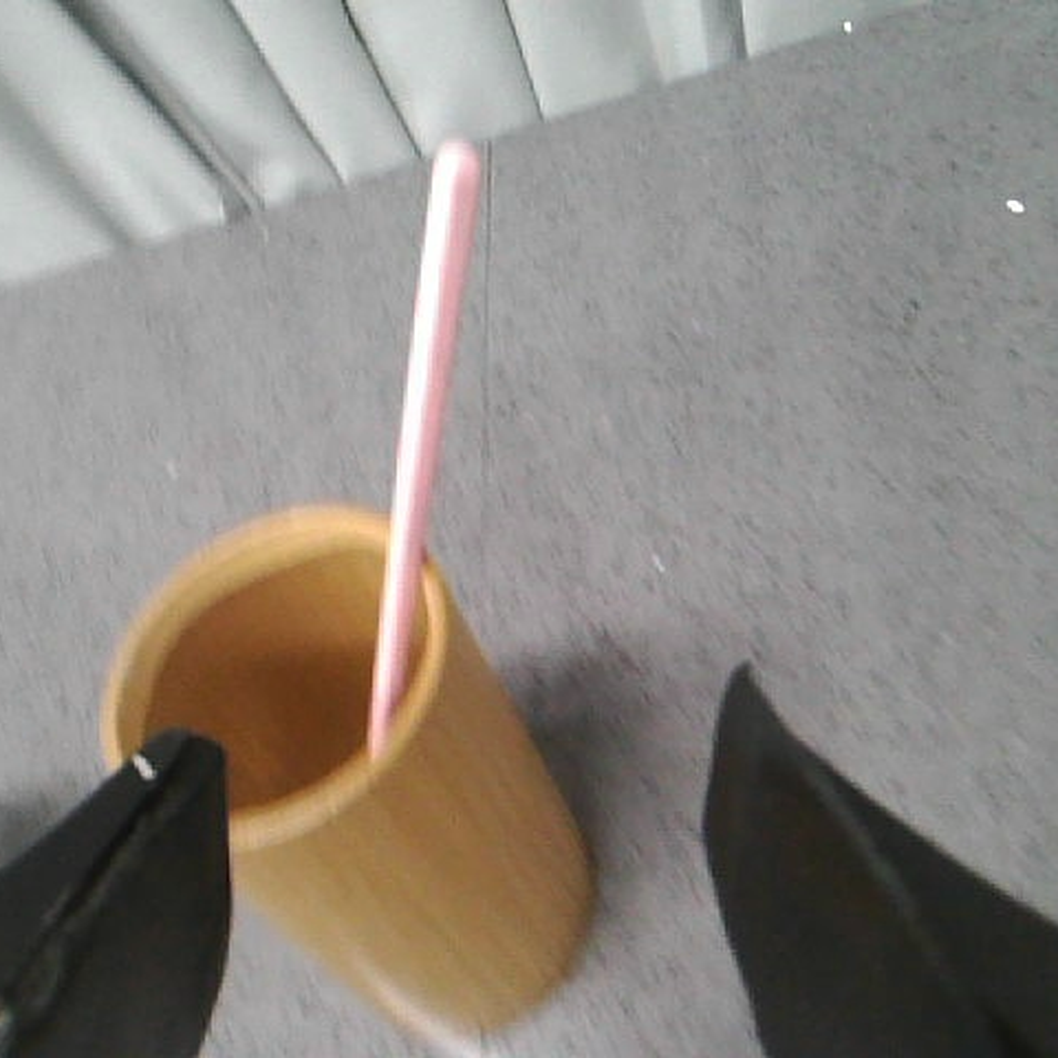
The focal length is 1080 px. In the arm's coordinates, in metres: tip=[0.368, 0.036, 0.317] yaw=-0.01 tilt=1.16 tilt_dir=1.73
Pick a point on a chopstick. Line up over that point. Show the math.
Chopstick: pixel (415, 439)
Going straight down, the gripper lands: below the image
Offset right in the image ≈ -0.022 m
Offset up in the image ≈ 0.100 m
Image right, in the arm's axes = (cos(yaw), sin(yaw)) = (cos(-0.01), sin(-0.01)) = (1.000, -0.010)
Image up, in the arm's axes = (-sin(yaw), cos(yaw)) = (0.010, 1.000)
Move = offset right · image right + offset up · image up = -0.022 · (1.000, -0.010) + 0.100 · (0.010, 1.000) = (-0.021, 0.100) m
Target = tip + move = (0.368, 0.036) + (-0.021, 0.100) = (0.347, 0.136) m
Length of the move = √((-0.021)² + 0.100²) = 0.102 m
Already lined up (within 0.02 m)? 0.102 ≥ 0.02, so no
